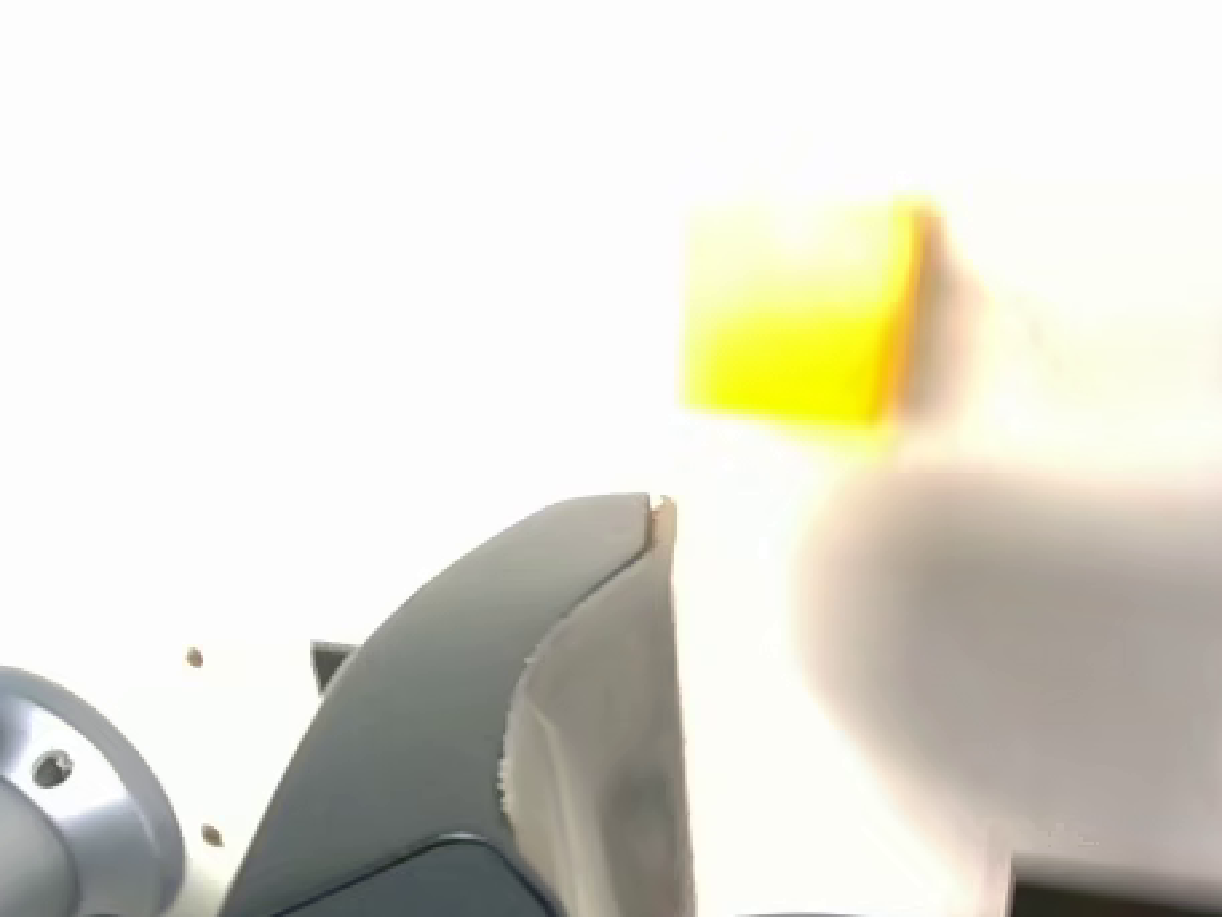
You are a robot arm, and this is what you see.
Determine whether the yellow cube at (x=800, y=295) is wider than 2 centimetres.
yes
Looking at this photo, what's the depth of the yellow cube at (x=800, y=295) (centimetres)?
about 17.5 centimetres
